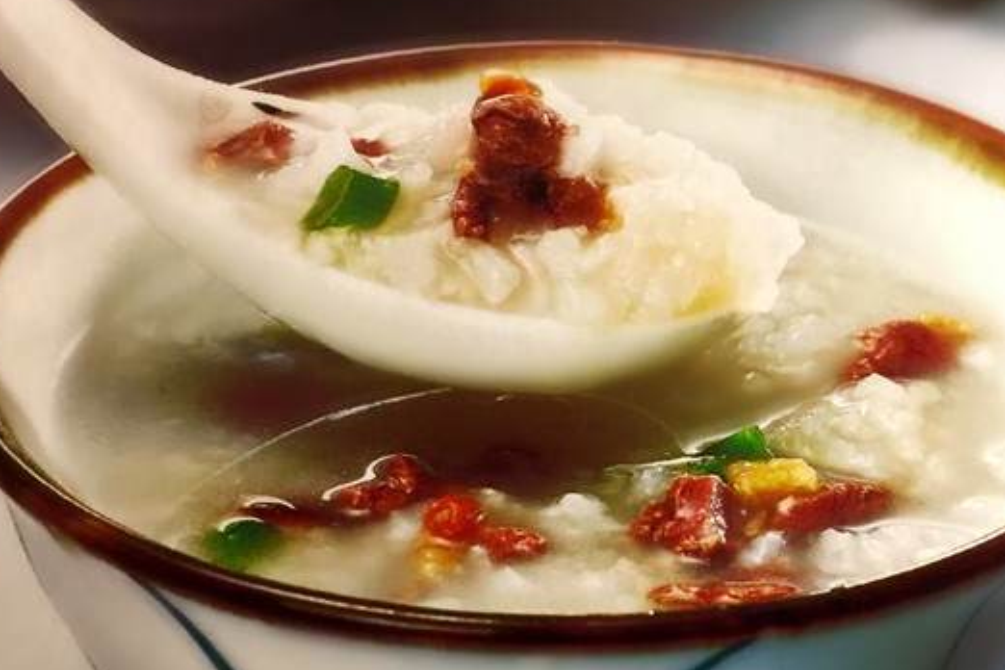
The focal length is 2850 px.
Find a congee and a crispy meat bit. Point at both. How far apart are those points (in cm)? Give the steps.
Congee: pixel (574, 474), depth ~ 28.9 cm
Crispy meat bit: pixel (520, 168), depth ~ 29.5 cm
Gap in the image plane ~ 3.2 cm
Depth gap = 29.5 - 28.9 = 0.6 cm
Total distance = sqrt(gap in the image plane**2 + depth gap**2) = sqrt(3.2**2 + 0.6**2) = 3.3 cm
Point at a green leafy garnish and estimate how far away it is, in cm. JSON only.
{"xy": [351, 201], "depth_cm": 29.8}
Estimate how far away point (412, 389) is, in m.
0.310
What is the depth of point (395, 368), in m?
0.304
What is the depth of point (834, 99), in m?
0.340
